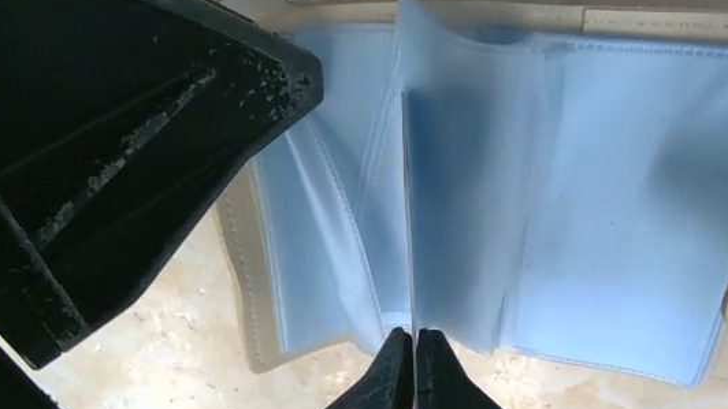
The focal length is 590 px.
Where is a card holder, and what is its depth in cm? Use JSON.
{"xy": [574, 249], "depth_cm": 15.8}
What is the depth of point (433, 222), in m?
0.161
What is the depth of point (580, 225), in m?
0.154
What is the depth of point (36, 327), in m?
0.088
